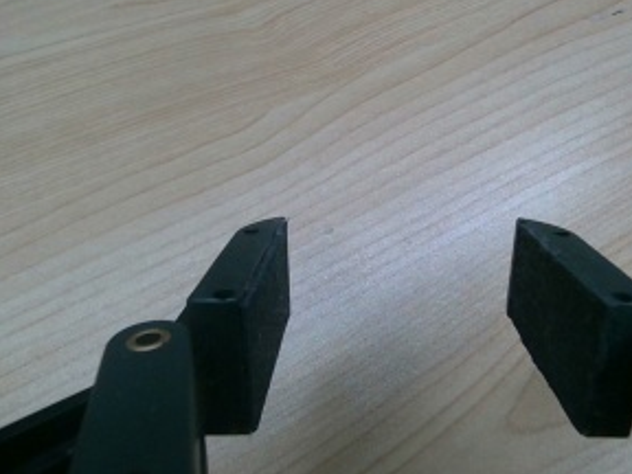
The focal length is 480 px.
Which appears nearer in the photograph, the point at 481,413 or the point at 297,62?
the point at 481,413

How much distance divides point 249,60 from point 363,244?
9.7 centimetres

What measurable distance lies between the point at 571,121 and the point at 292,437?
14.2cm

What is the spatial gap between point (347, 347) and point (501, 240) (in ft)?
0.192

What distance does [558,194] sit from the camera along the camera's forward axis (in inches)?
5.92

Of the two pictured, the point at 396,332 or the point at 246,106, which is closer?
the point at 396,332

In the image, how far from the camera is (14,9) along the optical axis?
0.223 metres

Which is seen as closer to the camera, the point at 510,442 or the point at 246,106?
the point at 510,442

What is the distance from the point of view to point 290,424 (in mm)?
125

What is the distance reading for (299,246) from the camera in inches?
5.93

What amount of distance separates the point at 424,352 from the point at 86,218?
11.6 centimetres

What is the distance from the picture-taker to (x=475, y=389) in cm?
12.4

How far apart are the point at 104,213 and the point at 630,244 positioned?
16.9 centimetres

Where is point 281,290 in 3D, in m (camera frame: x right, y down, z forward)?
(-0.007, 0.011, 0.099)

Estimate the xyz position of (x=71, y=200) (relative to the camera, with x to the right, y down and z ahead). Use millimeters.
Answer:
(-82, -12, 167)

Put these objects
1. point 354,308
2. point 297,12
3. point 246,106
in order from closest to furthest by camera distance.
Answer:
point 354,308 → point 246,106 → point 297,12

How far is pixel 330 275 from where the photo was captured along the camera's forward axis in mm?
145

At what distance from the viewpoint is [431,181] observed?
0.518 feet

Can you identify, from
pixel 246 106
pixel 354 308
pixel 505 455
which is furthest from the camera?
pixel 246 106

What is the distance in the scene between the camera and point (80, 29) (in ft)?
0.698

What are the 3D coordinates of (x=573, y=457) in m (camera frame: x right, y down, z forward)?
(0.064, 0.055, 0.113)

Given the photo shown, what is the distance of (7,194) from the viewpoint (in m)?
0.170
